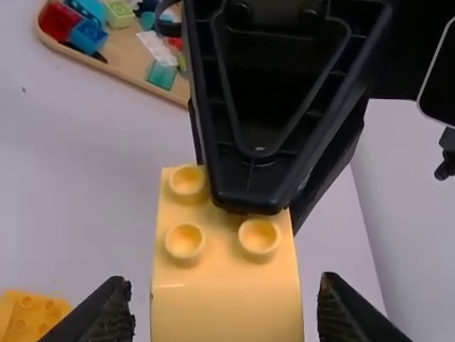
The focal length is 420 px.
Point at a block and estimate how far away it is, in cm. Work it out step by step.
Position in the image: (226, 334)
Edge pixels: (152, 276), (297, 270)
Apparent span = √((297 - 152)² + (276 - 270)²) = 145 px
Real span ≈ 3.1 cm
Depth = focal length · real span / apparent span = 420 · 3.1 / 145 = 9.0 cm
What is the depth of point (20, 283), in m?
0.320
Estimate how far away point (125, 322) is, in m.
0.090
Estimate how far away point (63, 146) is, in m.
0.414
